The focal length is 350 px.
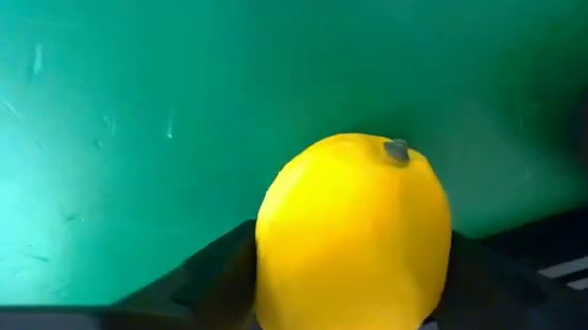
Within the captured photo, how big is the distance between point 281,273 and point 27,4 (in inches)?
3.25

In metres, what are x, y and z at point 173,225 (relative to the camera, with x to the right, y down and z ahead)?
(-0.040, 0.020, 0.118)

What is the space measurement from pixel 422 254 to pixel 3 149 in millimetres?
114

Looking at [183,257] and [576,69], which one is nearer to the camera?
[576,69]

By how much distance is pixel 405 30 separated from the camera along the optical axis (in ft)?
0.282

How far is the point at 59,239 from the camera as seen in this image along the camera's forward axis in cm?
11.9

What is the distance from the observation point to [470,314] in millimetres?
72

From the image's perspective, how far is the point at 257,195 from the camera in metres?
0.113

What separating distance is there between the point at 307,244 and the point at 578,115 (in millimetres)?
91

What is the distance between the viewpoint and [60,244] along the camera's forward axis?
12.0 cm

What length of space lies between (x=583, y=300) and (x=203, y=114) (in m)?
0.092

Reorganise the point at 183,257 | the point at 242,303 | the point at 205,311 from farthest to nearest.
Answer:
the point at 183,257, the point at 242,303, the point at 205,311

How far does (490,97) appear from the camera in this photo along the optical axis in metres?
0.097

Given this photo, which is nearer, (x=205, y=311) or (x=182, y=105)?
(x=205, y=311)

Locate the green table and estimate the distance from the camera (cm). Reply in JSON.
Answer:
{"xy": [179, 109], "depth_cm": 9.5}

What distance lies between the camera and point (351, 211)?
0.078 m

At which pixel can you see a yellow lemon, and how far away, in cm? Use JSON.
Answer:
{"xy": [353, 248], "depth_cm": 7.9}

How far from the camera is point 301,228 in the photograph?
0.082 meters

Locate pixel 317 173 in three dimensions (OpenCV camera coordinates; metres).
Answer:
(0.006, 0.002, 0.083)
